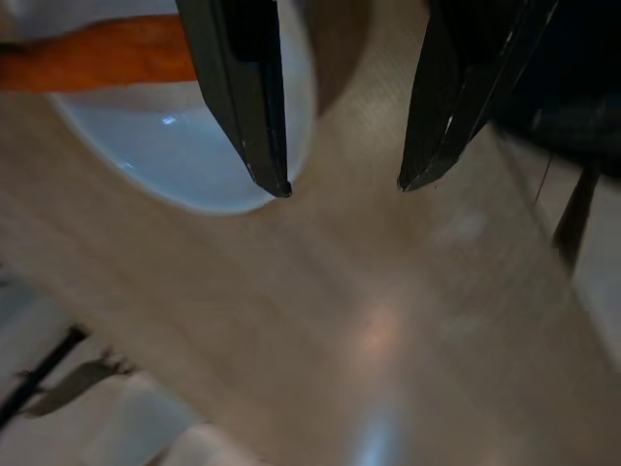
Q: I'd like the distance from the camera to point (513, 294).
A: 10.3 inches.
Q: How far away from the viewer does the bowl at (185, 146) sit?
A: 9.4 inches.
Q: Answer this for the image: point (331, 215) closer to the camera than point (277, 353)?
A: Yes.
Q: Find the distance between point (245, 249) and the carrot at (98, 60).
A: 7.6 inches.
